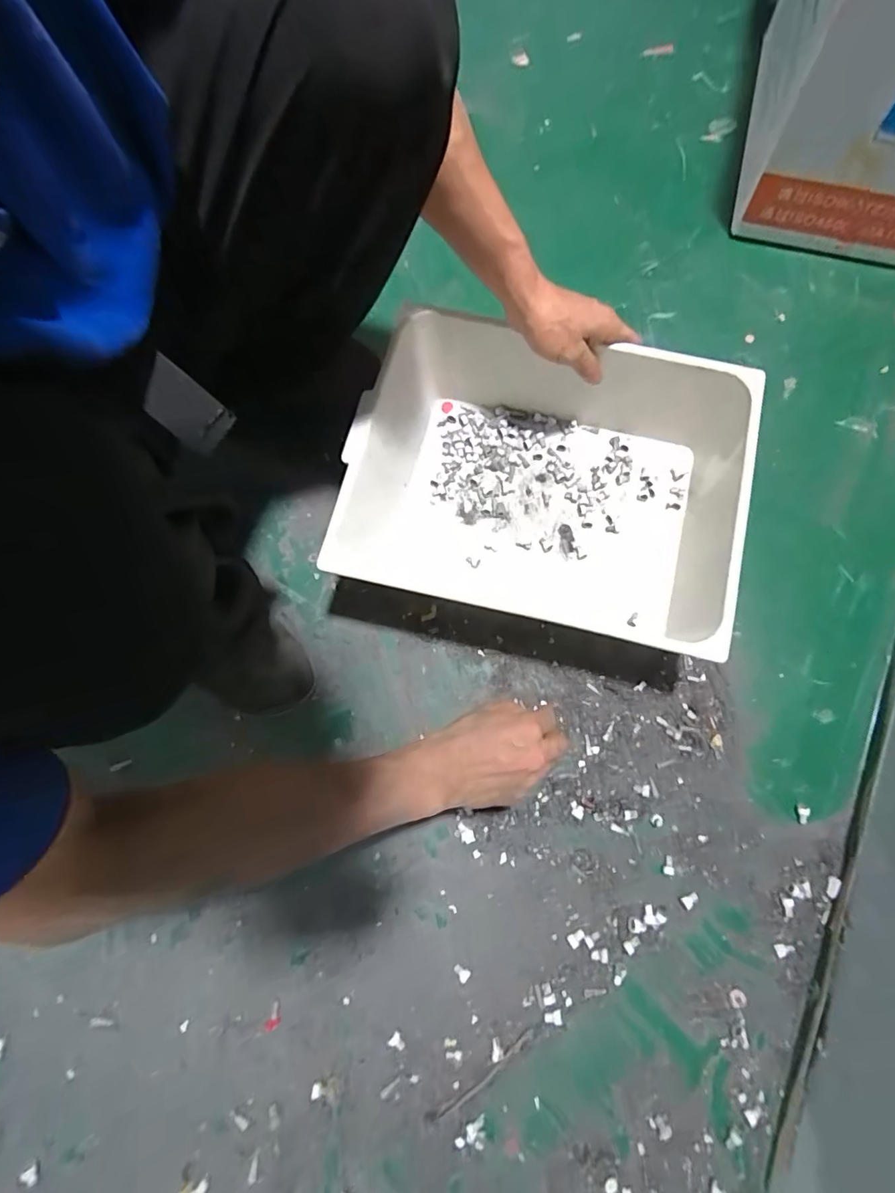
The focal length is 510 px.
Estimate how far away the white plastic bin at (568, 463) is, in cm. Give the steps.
Edges: (351, 424), (749, 517)
Actual span ≈ 41.8 cm
Span in pixels = √((749 - 351)² + (517 - 424)²) = 409 px
Distance = focal length · actual span / span in pixels = 510 · 41.8 / 409 = 52.1 cm
